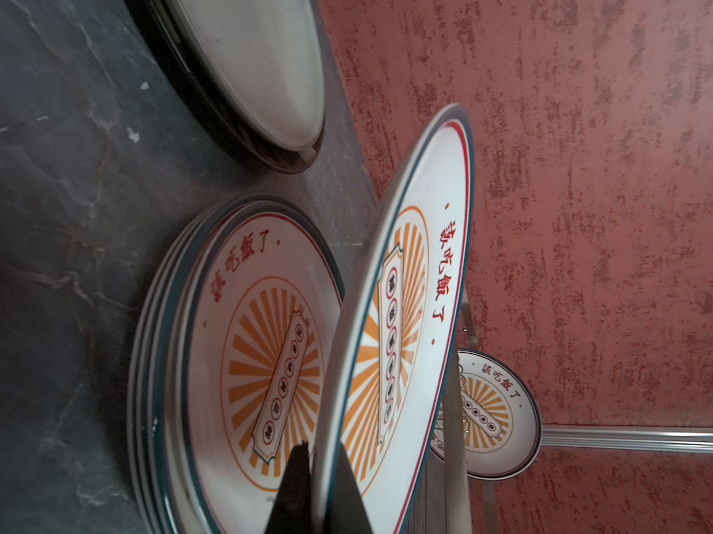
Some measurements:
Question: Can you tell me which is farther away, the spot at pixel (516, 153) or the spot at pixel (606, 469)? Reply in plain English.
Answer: The spot at pixel (606, 469) is deeper.

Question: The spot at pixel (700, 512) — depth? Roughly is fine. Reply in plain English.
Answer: Somewhere near 73 centimetres.

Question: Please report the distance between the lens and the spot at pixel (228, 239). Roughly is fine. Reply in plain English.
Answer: The spot at pixel (228, 239) sits about 16 centimetres away.

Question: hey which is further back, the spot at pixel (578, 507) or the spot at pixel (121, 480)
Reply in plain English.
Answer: Probably the spot at pixel (578, 507).

